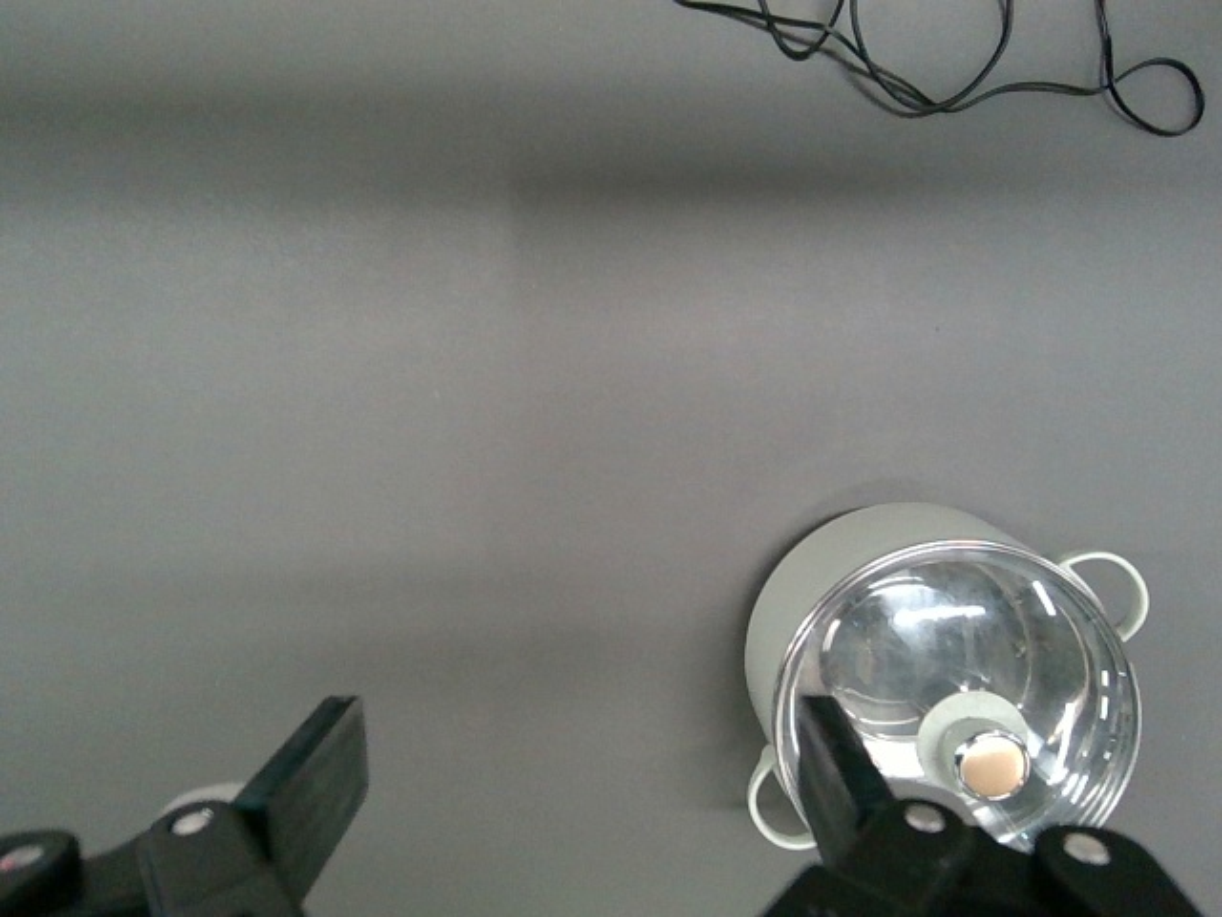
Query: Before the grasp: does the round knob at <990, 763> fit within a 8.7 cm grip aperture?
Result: Yes
